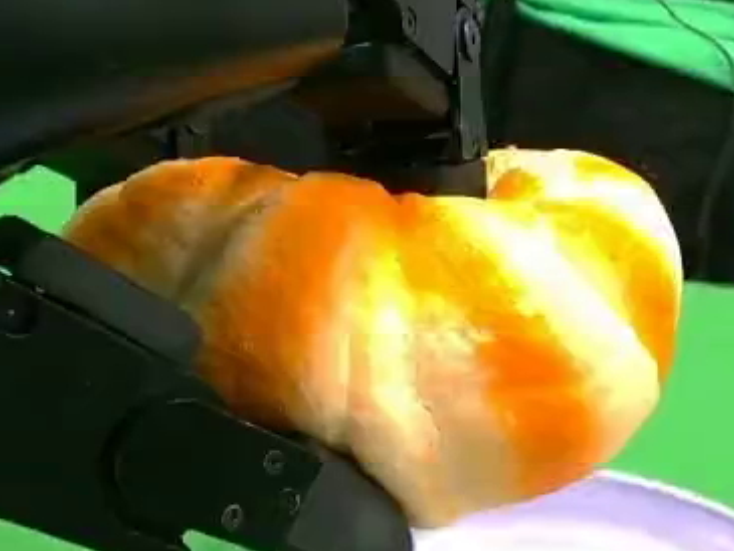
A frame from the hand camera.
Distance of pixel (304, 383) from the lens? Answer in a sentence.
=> Measured from the camera, pixel (304, 383) is 10.5 centimeters away.
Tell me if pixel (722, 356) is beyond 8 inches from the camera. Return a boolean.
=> true
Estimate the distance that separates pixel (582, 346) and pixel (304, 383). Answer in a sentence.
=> The segment joining pixel (582, 346) and pixel (304, 383) has a length of 4.1 centimeters.
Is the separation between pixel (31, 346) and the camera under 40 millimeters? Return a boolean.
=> false
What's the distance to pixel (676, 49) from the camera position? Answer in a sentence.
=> In camera coordinates, pixel (676, 49) has a depth of 73.7 centimeters.
